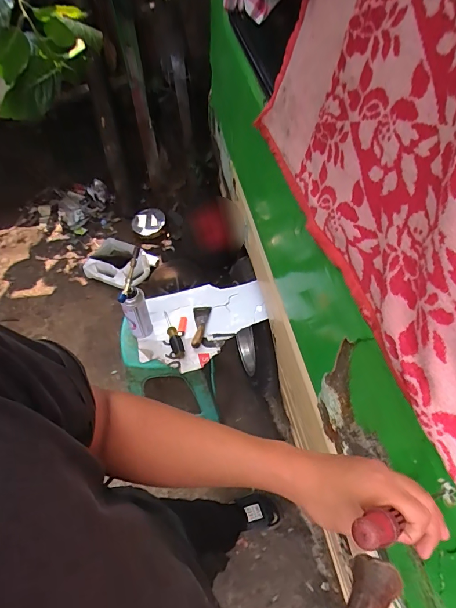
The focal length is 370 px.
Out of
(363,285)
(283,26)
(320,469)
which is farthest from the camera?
(283,26)

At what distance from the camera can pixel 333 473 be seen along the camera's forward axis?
0.344 metres

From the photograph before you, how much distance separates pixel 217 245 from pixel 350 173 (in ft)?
3.282

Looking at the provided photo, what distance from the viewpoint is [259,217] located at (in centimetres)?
180.2

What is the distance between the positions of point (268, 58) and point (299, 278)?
0.597 metres

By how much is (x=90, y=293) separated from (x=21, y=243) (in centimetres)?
54.9

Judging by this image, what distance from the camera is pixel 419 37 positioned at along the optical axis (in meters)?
0.403

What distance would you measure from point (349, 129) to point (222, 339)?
0.670m

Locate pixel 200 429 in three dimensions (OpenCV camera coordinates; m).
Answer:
(-0.028, 0.128, 0.379)

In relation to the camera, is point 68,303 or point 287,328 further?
point 68,303

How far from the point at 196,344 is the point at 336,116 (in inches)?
26.47

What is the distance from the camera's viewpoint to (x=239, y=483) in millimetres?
365

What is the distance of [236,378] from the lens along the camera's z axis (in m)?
1.443

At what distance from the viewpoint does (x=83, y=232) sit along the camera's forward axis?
1919mm

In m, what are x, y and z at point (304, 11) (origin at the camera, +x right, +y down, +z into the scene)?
(0.133, -0.509, 0.646)

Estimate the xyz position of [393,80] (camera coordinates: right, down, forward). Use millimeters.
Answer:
(199, -268, 445)

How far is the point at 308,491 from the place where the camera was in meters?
0.345

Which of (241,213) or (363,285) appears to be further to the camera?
(241,213)

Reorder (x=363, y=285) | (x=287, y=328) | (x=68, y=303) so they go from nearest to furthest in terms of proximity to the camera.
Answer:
(x=363, y=285) → (x=287, y=328) → (x=68, y=303)

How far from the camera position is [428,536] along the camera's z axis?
1.045 feet

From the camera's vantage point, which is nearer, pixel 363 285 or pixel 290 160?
pixel 363 285

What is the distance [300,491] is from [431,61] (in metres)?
0.458

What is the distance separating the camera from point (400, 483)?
319mm
